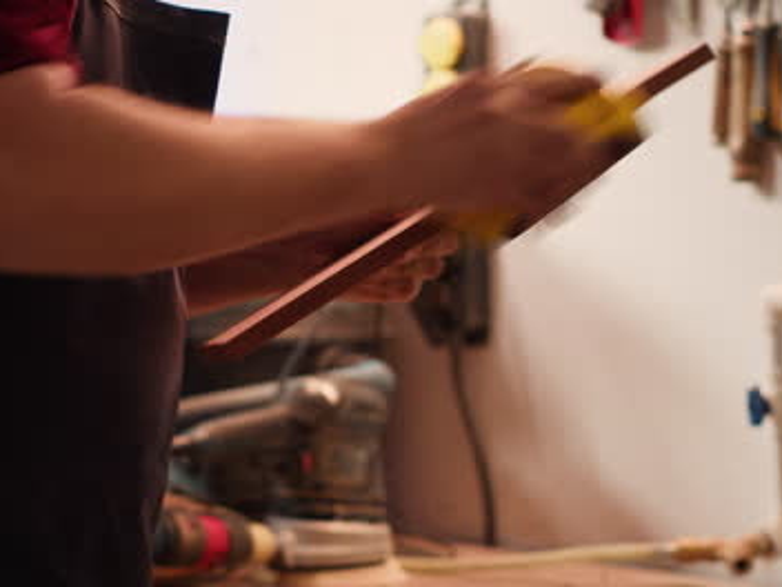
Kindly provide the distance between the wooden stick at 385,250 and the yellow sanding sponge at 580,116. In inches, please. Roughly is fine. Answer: Approximately 8 in
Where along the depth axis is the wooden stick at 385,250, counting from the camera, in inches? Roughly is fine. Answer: Approximately 46 in
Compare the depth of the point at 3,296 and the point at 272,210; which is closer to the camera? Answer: The point at 272,210
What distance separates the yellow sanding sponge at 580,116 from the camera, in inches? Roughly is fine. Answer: Approximately 41 in
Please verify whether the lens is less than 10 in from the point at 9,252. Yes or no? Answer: No
